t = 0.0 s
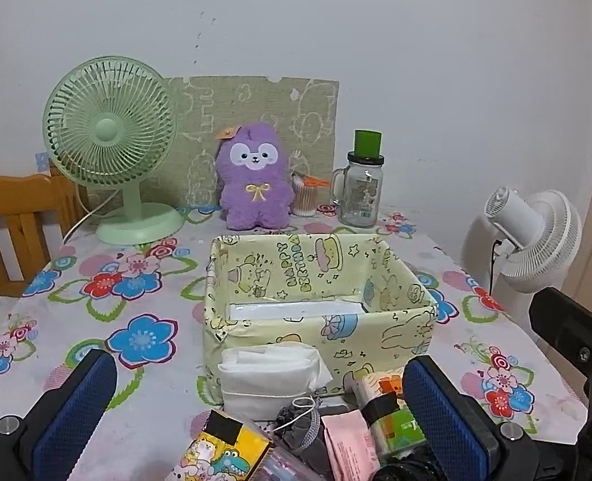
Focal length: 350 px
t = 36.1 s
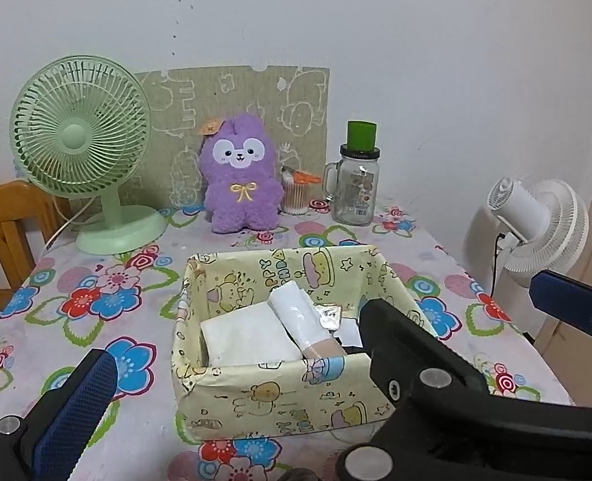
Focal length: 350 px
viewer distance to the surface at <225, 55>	575 millimetres
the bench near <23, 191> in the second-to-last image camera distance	590 millimetres
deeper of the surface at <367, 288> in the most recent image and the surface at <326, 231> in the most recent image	the surface at <326, 231> in the most recent image
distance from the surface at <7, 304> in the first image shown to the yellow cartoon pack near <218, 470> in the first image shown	536 millimetres
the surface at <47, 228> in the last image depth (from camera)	593 millimetres
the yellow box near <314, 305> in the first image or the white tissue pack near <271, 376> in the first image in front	the white tissue pack
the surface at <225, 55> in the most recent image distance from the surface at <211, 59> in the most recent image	28 millimetres
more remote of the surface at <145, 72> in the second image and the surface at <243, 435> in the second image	the surface at <145, 72> in the second image
